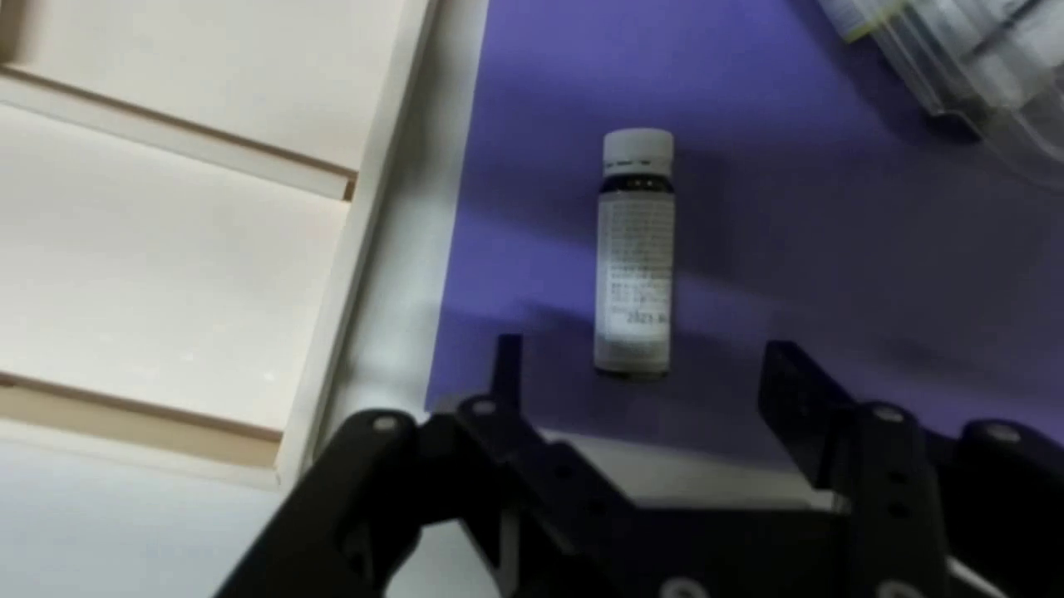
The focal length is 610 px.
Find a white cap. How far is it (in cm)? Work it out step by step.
Pixel: (637, 148)
Endpoints: (603, 151), (673, 151)
Size in pixels = 673 - 603 = 70 px
Actual size ~ 2.3 cm
Distance from the camera = focal length * actual size / size in pixels = 610 * 2.3 / 70 = 20.0 cm
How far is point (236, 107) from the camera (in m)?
0.19
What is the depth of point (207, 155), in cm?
18.4
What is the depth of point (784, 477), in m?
0.23
